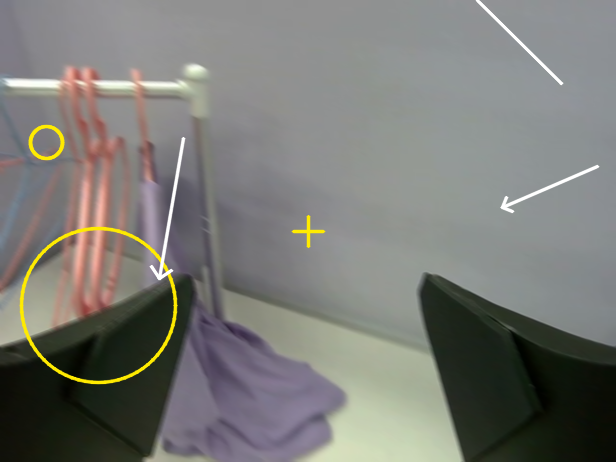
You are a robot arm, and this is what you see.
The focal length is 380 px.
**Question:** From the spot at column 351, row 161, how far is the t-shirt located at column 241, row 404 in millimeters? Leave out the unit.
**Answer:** 449

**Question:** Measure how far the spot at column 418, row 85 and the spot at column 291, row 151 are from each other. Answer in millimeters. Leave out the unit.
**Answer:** 240

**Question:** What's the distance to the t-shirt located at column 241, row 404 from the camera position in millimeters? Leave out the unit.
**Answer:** 623

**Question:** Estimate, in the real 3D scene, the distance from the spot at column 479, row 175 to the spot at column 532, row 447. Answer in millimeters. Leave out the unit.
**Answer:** 583

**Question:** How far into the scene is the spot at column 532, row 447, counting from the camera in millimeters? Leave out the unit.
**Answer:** 76

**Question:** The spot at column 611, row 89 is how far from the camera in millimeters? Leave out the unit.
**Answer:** 488

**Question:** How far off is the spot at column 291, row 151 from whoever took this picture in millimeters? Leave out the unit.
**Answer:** 683

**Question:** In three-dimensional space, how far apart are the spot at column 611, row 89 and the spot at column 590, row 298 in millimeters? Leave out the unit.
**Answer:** 341

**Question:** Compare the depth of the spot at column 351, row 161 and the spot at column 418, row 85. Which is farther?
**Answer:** spot at column 351, row 161

